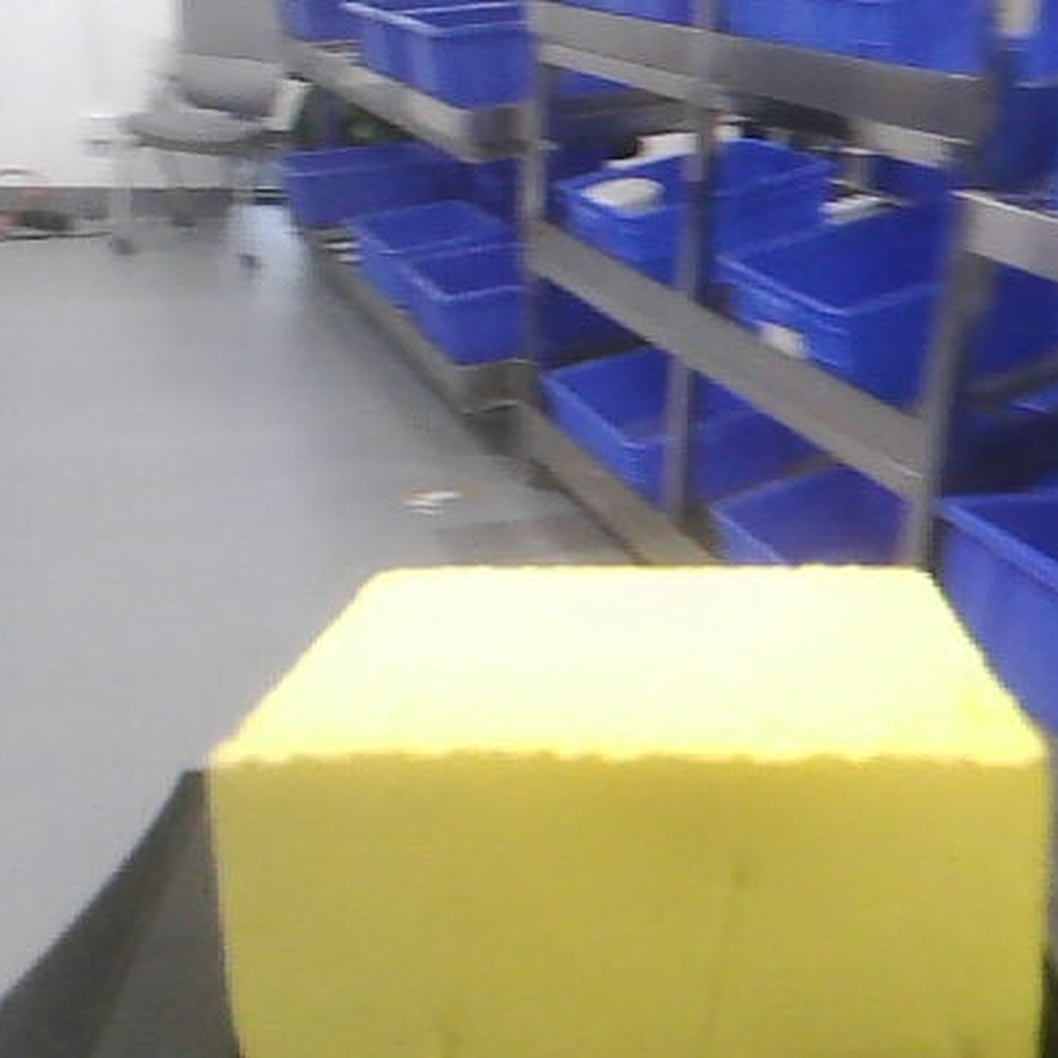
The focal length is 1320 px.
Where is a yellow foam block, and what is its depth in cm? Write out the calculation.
Location: (632, 891)
Opposite edges: (217, 874), (1046, 874)
Apparent size = 1046 - 217 = 829 px
Physical size ≈ 4.9 cm
Depth = focal length * physical size / apparent size = 1320 * 4.9 / 829 = 7.8 cm
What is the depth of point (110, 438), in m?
2.917
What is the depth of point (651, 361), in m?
2.661
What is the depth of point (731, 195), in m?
2.240
